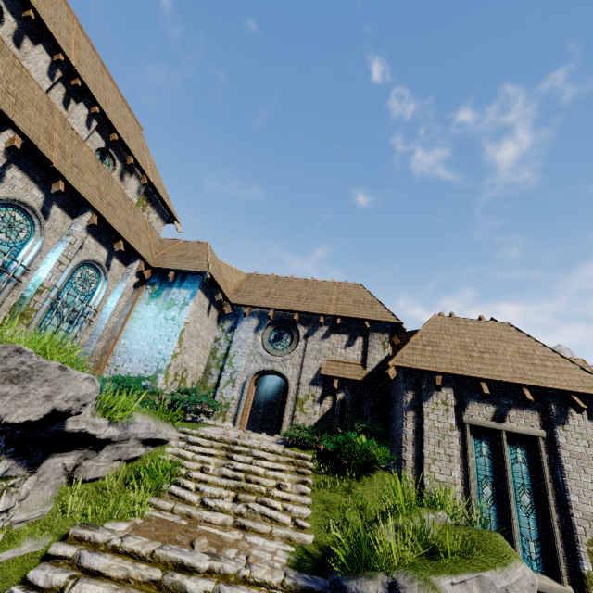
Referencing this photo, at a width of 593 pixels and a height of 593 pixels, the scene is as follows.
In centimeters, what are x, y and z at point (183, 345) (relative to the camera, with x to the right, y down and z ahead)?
(-488, 211, 1286)

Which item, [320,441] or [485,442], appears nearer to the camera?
[485,442]

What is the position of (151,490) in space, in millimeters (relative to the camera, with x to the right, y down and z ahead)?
(-3519, 4711, 7195)

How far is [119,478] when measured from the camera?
6.86m

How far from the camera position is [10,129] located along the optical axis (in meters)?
8.06

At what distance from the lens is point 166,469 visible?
7.66 meters

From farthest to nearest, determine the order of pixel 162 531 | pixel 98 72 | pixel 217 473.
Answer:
pixel 98 72 > pixel 217 473 > pixel 162 531

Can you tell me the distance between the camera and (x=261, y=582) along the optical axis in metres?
5.01

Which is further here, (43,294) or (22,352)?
(43,294)

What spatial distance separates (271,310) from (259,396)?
22.2ft

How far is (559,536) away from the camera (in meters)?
8.10

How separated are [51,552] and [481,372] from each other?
38.0 feet

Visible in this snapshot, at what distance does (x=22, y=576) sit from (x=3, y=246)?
8255mm

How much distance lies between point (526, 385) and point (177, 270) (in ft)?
46.3

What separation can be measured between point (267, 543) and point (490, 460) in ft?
23.9

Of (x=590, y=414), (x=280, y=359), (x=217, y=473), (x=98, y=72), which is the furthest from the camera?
(x=98, y=72)

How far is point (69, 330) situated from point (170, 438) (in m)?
5.75

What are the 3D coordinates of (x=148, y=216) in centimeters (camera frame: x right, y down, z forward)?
(-916, -497, 1838)

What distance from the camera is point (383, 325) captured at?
1455 centimetres

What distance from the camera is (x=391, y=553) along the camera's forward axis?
4.83 m

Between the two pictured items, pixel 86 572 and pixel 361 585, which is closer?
pixel 361 585

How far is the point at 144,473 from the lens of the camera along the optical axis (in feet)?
24.6

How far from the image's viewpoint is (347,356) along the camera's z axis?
14.2 m
